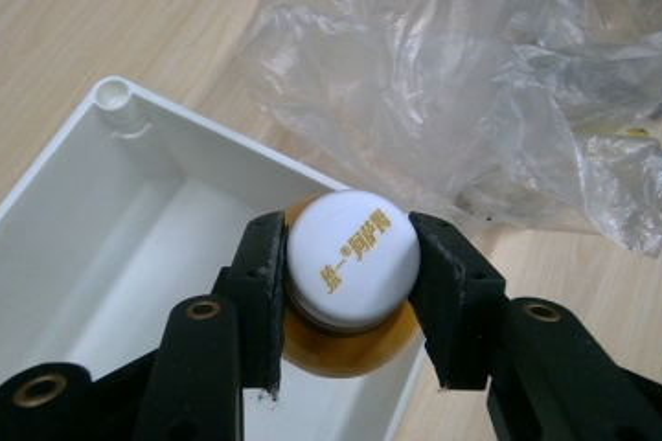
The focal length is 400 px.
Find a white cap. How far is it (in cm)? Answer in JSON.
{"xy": [353, 252], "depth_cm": 9.1}
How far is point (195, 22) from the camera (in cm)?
30.5
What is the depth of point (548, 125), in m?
0.16
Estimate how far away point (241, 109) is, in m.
0.29
